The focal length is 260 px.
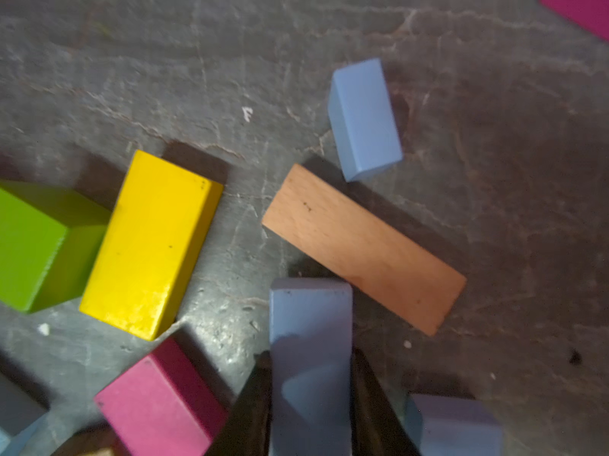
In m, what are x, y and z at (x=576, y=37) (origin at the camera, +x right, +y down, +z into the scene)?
(0.112, -0.073, 0.103)

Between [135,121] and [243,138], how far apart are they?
0.151ft

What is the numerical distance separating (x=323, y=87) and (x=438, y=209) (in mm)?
68

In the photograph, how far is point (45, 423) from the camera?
0.369 feet

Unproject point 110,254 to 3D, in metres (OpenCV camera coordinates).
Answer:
(-0.070, 0.009, 0.093)

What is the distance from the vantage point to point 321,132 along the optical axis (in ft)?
0.348

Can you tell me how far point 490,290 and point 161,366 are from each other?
5.28 inches

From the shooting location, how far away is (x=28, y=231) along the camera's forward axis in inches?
3.10

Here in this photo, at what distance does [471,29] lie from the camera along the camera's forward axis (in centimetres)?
10.4

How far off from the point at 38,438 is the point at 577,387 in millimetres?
232

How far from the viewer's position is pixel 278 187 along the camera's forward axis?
0.351ft

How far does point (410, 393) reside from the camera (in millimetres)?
110

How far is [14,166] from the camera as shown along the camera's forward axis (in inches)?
4.26

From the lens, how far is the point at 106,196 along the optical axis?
108 millimetres

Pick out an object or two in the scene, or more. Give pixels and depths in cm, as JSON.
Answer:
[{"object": "tan plank", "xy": [364, 249], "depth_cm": 9.3}, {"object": "blue block", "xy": [311, 312], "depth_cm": 8.7}]
